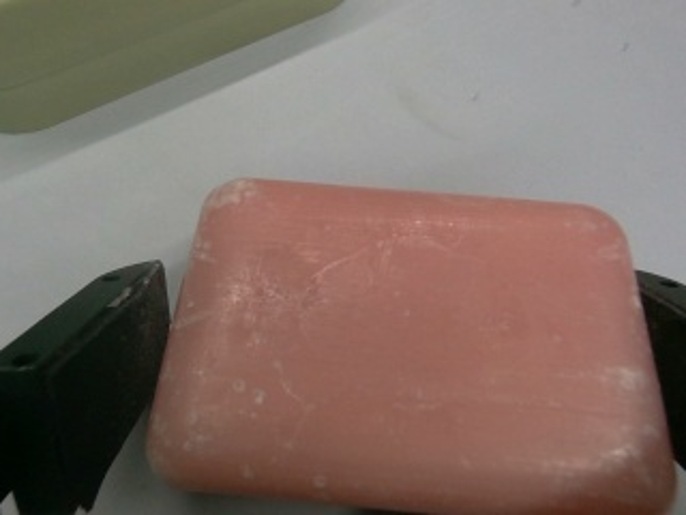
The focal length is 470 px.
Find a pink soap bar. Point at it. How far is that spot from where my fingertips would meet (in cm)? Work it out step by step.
Where the fingertips would meet: pixel (372, 288), depth ≈ 11.4 cm
Pink soap bar: pixel (410, 365), depth ≈ 6.5 cm
Ahead = object depth − fingertip depth = 6.5 − 11.4 = -4.9 cm
Right of the fingertips ≈ 0.1 cm
Down from the fingertips ≈ 0.8 cm
Total distance = √(ahead² + right² + down²) = √((-4.9)² + 0.1² + 0.8²) = 5.0 cm
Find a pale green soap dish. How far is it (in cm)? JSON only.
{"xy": [31, 59], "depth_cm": 10.9}
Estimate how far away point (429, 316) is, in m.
0.068
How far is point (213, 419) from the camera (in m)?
0.062
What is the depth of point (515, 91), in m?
0.131
